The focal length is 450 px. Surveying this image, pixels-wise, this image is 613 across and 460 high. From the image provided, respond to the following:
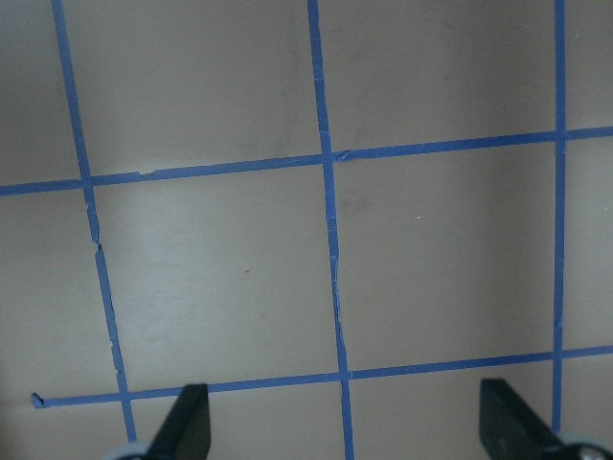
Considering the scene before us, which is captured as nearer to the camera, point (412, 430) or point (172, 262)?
point (172, 262)

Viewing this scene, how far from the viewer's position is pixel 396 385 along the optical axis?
49.5cm

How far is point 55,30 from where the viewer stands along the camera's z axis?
427mm

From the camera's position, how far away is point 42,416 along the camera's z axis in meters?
0.492

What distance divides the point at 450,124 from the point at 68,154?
38.6 centimetres

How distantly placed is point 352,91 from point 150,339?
0.335 meters

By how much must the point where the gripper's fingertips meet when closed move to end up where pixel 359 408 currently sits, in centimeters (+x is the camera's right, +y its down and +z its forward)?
(4.6, 14.1, 33.9)

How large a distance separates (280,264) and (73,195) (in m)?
0.223

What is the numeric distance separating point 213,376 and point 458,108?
382 millimetres

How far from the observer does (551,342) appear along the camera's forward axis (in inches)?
19.24

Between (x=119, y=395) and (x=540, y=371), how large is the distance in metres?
0.468

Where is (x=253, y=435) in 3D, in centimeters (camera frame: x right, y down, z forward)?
(-6.2, 23.1, 50.3)

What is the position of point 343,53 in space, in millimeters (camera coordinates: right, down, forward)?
(35, -174, 435)

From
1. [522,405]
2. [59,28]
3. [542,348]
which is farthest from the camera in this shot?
[542,348]

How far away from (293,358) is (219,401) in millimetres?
96

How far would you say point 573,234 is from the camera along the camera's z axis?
0.469m

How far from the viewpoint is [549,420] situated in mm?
505

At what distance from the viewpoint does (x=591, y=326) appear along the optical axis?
48.6 centimetres

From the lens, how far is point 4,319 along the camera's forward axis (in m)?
0.473

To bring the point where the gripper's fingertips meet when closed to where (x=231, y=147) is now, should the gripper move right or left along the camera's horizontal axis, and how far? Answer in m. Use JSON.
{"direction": "left", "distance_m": 0.089}

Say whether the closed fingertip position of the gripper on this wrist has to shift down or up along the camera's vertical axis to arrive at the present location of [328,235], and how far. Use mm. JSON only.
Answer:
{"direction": "up", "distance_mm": 54}

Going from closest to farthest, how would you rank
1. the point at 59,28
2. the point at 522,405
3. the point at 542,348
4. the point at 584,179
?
the point at 522,405 < the point at 59,28 < the point at 584,179 < the point at 542,348

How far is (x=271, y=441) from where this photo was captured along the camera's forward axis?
505 mm

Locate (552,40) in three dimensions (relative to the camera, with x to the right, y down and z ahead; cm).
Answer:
(24.0, -18.8, 43.5)

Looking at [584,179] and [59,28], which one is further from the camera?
[584,179]

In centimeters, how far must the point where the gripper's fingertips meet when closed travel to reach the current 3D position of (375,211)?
31.7

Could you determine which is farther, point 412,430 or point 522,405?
point 412,430
